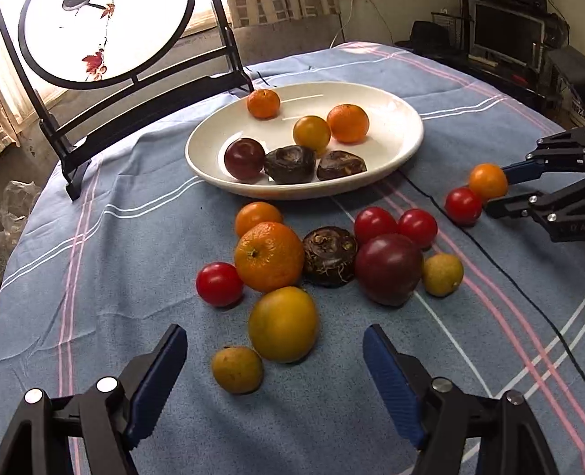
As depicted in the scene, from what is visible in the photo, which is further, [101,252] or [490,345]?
[101,252]

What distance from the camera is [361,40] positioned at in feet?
3.420

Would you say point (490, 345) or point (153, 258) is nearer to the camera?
point (490, 345)

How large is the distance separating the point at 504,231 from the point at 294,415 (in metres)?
0.207

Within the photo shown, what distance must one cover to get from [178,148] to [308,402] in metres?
0.365

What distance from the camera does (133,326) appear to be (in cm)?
16.8

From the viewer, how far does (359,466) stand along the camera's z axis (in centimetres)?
9.9

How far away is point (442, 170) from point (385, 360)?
215mm

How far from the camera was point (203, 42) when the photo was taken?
87.0cm

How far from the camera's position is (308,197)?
21.1 cm

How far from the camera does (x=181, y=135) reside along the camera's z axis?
0.395 m

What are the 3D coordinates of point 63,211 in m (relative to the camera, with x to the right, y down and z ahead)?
(-0.343, -0.047, 0.317)

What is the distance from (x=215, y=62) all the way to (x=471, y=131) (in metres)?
1.028

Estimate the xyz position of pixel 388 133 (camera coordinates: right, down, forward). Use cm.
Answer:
(10.7, -11.7, 28.4)

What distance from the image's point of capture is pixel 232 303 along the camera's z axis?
0.563 feet

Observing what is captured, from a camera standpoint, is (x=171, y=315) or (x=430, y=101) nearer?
(x=171, y=315)

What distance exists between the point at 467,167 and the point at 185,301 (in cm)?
28.4

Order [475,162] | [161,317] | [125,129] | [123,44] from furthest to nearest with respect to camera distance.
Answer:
[125,129]
[123,44]
[475,162]
[161,317]

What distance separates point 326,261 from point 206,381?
0.101 meters

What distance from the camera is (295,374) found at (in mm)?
140

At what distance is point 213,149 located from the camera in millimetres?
301

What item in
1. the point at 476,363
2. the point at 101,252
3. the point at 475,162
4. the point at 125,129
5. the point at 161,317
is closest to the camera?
the point at 476,363

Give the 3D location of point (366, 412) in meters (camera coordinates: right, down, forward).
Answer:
(0.039, 0.088, 0.118)
